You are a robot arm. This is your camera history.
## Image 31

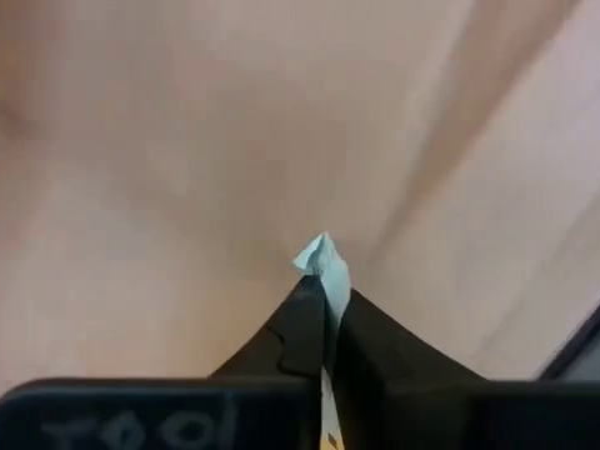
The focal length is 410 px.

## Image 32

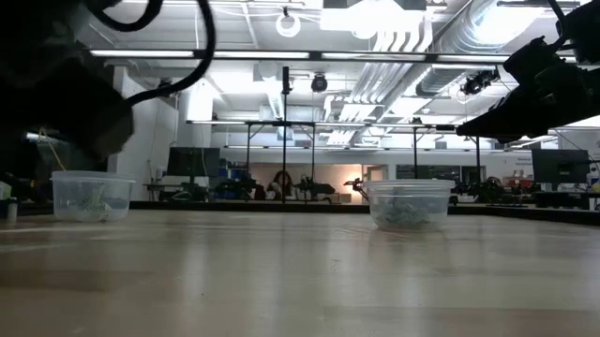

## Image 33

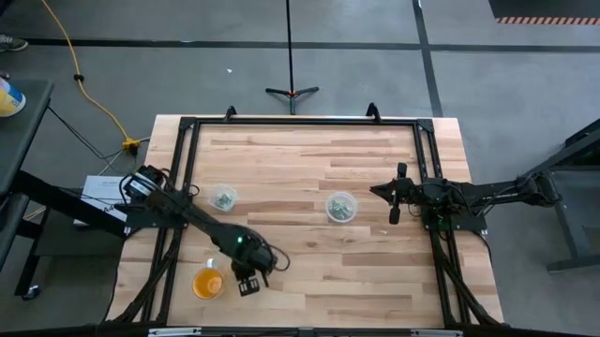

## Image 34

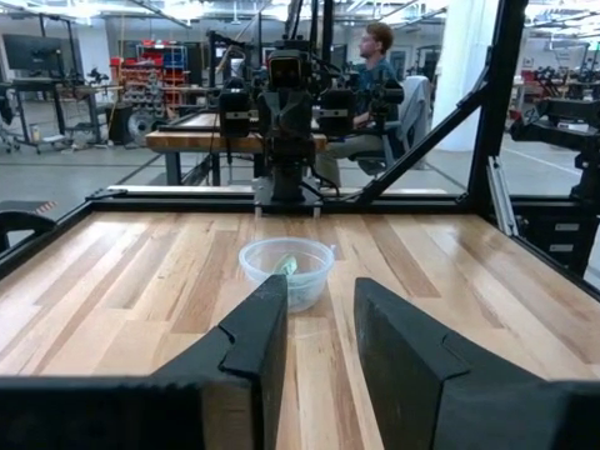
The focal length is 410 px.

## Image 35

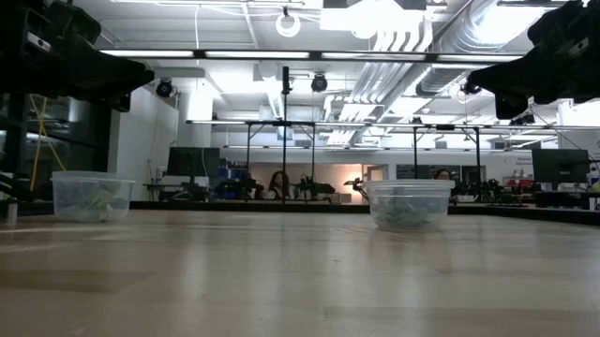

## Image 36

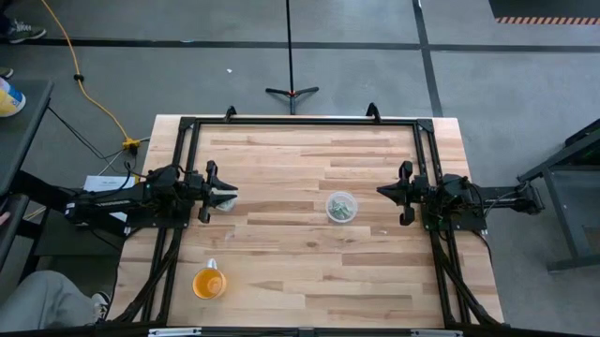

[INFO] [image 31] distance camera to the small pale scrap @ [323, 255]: 11.4 centimetres
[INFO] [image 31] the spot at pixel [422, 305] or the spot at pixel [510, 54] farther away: the spot at pixel [422, 305]
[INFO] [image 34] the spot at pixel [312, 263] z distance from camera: 49.3 centimetres
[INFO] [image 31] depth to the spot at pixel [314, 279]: 10.5 centimetres
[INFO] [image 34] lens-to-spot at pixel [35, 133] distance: 433.0 centimetres
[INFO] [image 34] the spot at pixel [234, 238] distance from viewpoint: 64.1 centimetres
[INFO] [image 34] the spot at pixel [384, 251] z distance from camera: 61.2 centimetres
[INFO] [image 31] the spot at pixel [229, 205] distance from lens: 10.0 centimetres
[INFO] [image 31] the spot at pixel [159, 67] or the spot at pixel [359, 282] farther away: the spot at pixel [359, 282]
